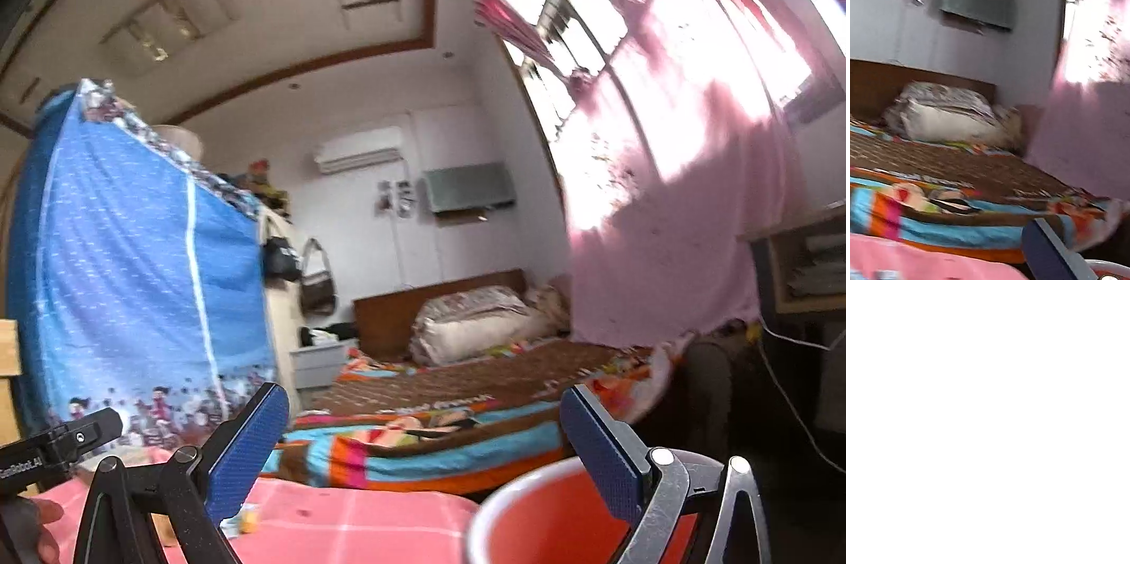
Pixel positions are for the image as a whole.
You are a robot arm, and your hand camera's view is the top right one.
What distance separates the striped blanket at pixel [924, 185] from the camera?
Answer:
Roughly 0.99 meters from the viewpoint.
So how far is the point at [1111, 236] from the striped blanket at pixel [924, 185]?
Answer:
Roughly 0.68 meters in a straight line.
the depth at the point at [1059, 139]?
Answer:
The camera is 1.83 meters from the point at [1059, 139].
If I'm looking through this camera, how far away is the point at [1055, 106]?
Answer:
The depth is 1.91 meters.
Which is further off, the point at [885, 273] or the point at [854, 178]?
Answer:
The point at [854, 178] is further.
